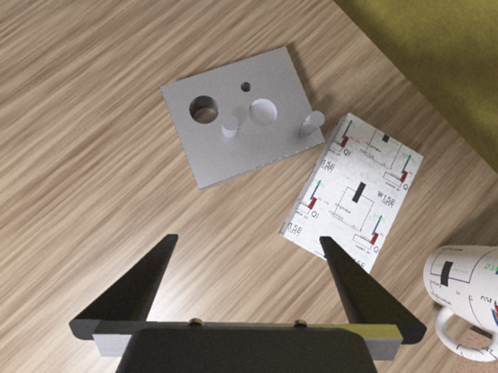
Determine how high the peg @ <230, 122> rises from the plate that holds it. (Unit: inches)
0.9
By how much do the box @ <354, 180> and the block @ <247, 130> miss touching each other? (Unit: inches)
0.4
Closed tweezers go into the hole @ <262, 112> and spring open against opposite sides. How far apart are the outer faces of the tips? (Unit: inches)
1.2
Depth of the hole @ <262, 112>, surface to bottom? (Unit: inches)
0.4
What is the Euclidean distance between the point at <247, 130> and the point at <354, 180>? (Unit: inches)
5.0
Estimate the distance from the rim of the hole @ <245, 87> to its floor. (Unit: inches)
0.8
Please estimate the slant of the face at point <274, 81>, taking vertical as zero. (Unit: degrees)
90
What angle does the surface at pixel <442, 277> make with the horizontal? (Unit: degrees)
84
